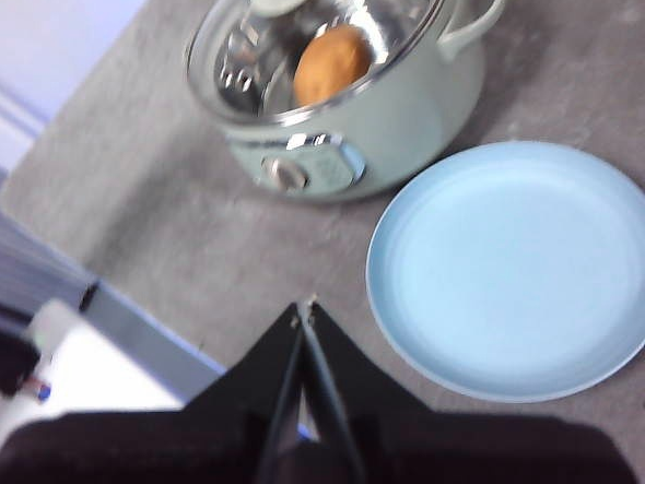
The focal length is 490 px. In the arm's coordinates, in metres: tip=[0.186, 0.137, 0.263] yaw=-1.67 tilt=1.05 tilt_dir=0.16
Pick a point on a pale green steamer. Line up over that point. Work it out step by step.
Pale green steamer: pixel (383, 113)
Where the gripper would land: (460, 467)
Error right in the picture ≈ 0.002 m
Error up in the picture ≈ 0.218 m
Picture right, in the arm's axes = (cos(yaw), sin(yaw)) = (cos(-1.67), sin(-1.67)) = (-0.099, -0.995)
Picture up, in the arm's axes = (-sin(yaw), cos(yaw)) = (0.995, -0.099)
Move = error right × picture right + error up × picture up = 0.002 × (-0.099, -0.995) + 0.218 × (0.995, -0.099) = (0.217, -0.024) m
New position = tip + move = (0.186, 0.137) + (0.217, -0.024) = (0.403, 0.113) m
Distance to move = √(0.217² + (-0.024)²) = 0.218 m
Lined up to begin with (within 0.02 m)? 0.218 ≥ 0.02, so no
